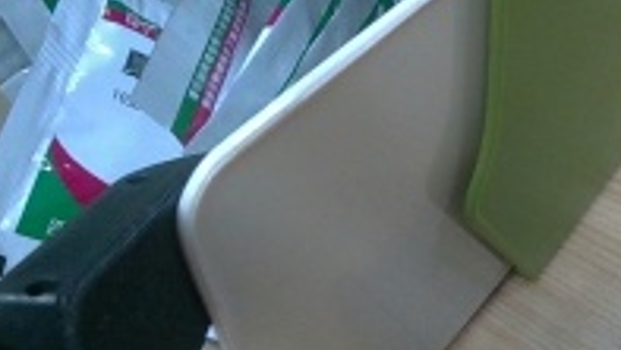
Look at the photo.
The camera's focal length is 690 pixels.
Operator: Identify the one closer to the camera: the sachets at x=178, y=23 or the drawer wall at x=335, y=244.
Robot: The drawer wall.
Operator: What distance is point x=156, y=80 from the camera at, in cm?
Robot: 16.3 cm.
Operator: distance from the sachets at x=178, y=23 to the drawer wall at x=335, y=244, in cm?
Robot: 8.5 cm.
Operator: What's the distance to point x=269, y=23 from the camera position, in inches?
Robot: 6.7 in.
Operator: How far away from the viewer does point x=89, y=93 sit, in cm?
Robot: 16.0 cm.
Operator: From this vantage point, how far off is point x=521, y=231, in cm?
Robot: 15.8 cm.
